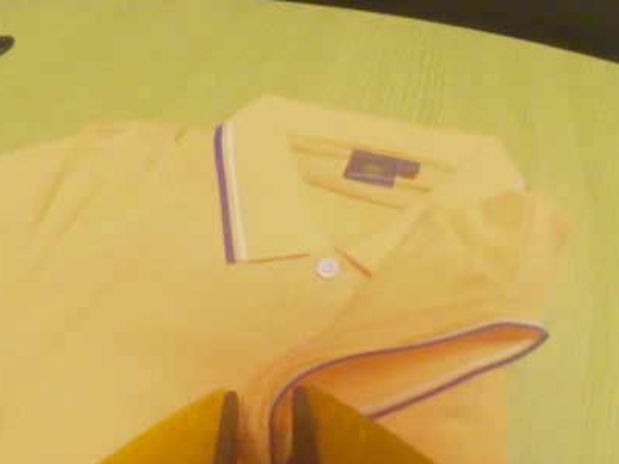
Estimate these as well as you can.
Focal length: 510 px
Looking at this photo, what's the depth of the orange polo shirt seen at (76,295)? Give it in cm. about 20.6 centimetres
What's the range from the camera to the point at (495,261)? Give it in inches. about 8.3 inches
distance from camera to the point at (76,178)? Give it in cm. about 25.2 centimetres
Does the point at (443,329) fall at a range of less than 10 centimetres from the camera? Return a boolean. false
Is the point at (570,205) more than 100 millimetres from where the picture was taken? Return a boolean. true
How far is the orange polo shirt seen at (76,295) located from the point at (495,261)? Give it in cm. about 19.0 centimetres
